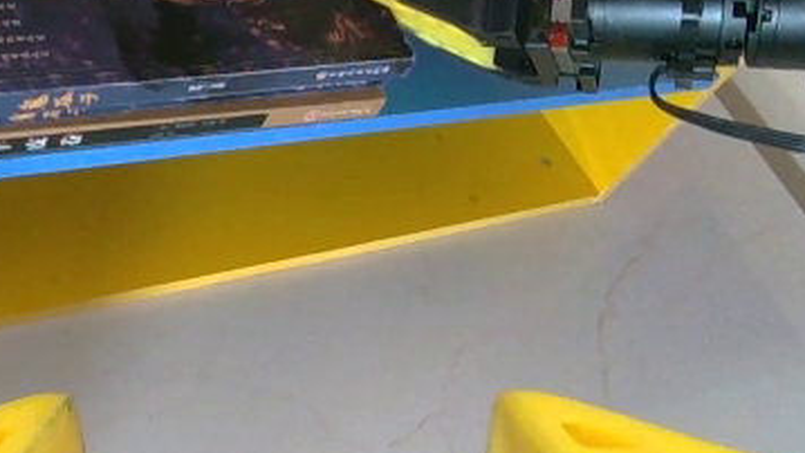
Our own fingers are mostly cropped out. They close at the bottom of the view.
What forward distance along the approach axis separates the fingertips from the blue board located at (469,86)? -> 35 centimeters.
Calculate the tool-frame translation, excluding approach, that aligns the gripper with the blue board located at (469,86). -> Right: 10 centimeters, down: 12 centimeters.
